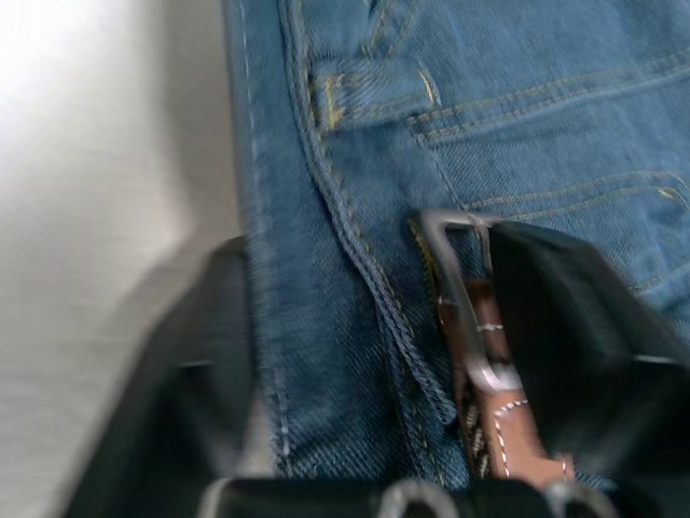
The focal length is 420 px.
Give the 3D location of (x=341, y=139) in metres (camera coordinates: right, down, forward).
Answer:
(-0.001, -0.029, 0.105)

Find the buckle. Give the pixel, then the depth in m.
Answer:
[451, 220], 0.109 m

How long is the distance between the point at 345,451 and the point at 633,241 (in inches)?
4.52

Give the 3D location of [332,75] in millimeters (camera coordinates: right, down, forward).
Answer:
(-3, -45, 106)

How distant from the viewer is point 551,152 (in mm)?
137

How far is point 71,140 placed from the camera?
92 millimetres

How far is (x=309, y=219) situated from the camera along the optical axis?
0.097 metres

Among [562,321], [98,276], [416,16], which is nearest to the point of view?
[562,321]

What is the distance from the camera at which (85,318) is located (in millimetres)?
85

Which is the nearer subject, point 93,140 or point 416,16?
point 93,140

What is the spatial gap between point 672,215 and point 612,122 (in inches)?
1.50

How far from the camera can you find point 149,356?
0.074 m

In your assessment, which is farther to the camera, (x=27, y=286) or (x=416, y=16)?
(x=416, y=16)

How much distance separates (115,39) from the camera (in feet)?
0.333

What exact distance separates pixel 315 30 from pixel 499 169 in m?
0.066

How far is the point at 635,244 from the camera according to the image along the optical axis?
136 mm

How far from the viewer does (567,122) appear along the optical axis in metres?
0.142

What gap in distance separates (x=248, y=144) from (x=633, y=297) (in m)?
0.081
